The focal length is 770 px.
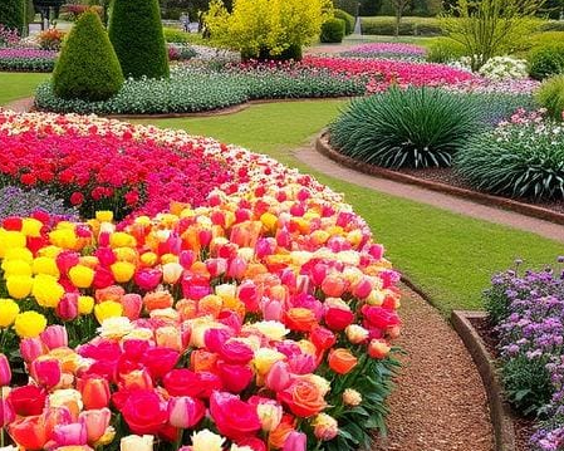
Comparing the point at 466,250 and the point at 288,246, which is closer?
the point at 288,246

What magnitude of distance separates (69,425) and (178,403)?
1.08ft

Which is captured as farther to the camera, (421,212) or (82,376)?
(421,212)

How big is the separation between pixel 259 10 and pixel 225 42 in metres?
1.78

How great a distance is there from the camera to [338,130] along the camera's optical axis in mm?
12950

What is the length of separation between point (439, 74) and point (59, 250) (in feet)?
60.9

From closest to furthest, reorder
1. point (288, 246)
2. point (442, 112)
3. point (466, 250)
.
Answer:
point (288, 246), point (466, 250), point (442, 112)

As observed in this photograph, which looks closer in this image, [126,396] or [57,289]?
[126,396]

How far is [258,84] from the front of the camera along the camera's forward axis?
2065cm

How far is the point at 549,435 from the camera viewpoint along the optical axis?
10.7 ft

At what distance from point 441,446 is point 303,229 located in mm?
1521

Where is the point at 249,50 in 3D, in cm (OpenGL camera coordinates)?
(-108, 527, -2451)

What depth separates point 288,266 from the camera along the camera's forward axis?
3894 mm

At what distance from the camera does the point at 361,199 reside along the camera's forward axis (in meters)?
9.67

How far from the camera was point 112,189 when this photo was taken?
704 centimetres

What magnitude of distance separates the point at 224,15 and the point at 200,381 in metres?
23.2

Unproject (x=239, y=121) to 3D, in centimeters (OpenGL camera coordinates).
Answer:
(-92, 212, -1633)

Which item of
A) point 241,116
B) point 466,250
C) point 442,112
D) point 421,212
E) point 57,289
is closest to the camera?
point 57,289

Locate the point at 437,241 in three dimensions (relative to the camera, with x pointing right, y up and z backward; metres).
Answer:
(1.53, -0.19, -8.04)

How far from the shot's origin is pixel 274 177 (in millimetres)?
6956

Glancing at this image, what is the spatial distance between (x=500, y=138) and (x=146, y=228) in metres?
7.05

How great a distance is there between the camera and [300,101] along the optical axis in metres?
20.3

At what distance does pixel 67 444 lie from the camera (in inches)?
74.6
